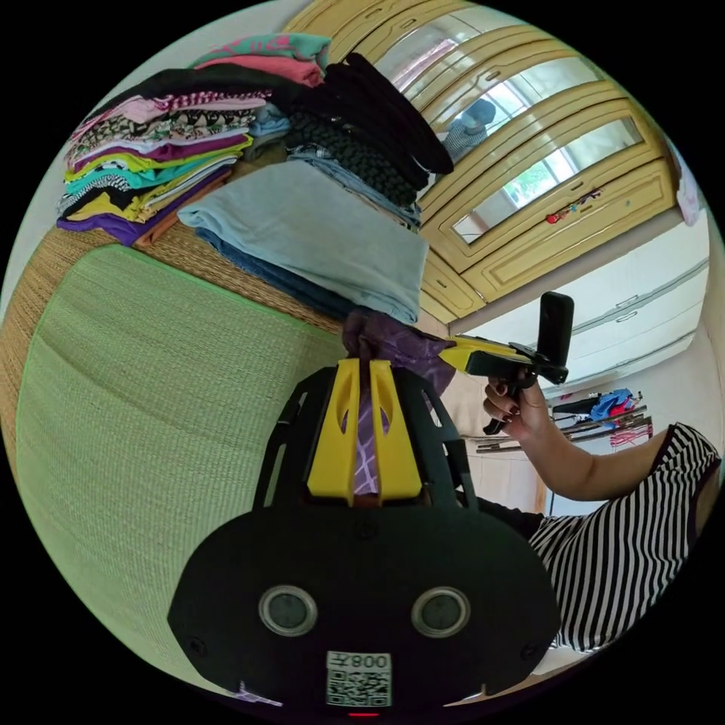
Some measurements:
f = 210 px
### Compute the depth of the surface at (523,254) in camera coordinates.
837 mm

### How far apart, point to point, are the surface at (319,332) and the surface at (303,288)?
74 mm

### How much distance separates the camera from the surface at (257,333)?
271 mm

